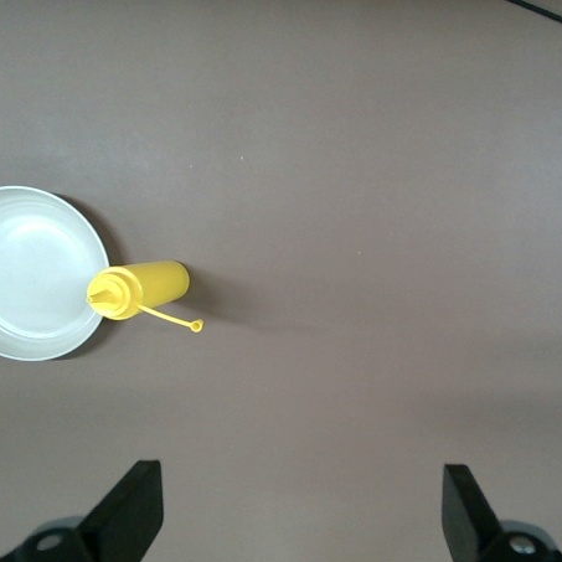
<question>Am I, at my fingertips, closer than 20 centimetres to the yellow mustard bottle at 143,287? Yes or no?</question>
<answer>no</answer>
